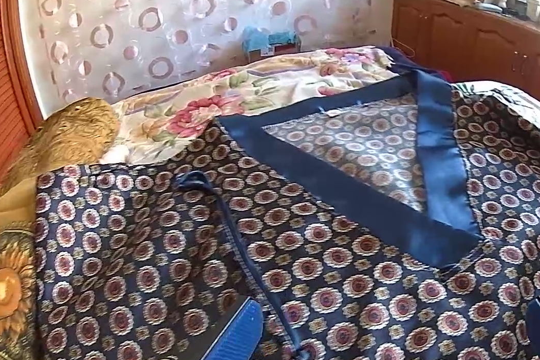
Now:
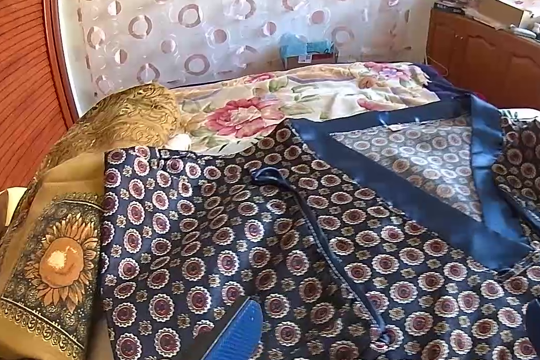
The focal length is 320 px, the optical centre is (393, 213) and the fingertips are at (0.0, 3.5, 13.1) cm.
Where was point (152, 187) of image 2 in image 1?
[82, 206]
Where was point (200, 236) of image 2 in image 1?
[124, 253]
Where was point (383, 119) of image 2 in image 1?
[321, 105]
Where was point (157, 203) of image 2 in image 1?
[88, 222]
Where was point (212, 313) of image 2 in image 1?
[135, 333]
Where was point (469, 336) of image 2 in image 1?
[401, 349]
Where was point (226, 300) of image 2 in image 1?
[148, 318]
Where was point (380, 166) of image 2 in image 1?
[312, 157]
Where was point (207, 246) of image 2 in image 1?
[128, 263]
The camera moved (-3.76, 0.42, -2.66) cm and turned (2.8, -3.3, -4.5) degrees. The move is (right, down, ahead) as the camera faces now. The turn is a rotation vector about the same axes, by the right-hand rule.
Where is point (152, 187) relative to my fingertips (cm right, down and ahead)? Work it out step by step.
Same point in image 1: (82, 206)
Lens distortion: too large to triangulate
Estimated depth ≈ 18.6 cm
Right of the camera ≈ -17.9 cm
Down from the camera ≈ -1.9 cm
Offset = (right, down, depth) − fingertips = (-17.9, -1.9, 18.6) − (0.0, 3.5, 13.1) = (-17.9, -5.4, 5.5) cm
Would the fingertips close on that exact spot? no
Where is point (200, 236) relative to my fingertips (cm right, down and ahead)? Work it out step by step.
Same point in image 1: (124, 253)
Lens distortion: too large to triangulate
Estimated depth ≈ 18.9 cm
Right of the camera ≈ -13.2 cm
Down from the camera ≈ 1.6 cm
Offset = (right, down, depth) − fingertips = (-13.2, 1.6, 18.9) − (0.0, 3.5, 13.1) = (-13.2, -1.9, 5.8) cm
Would the fingertips close on that exact spot? no
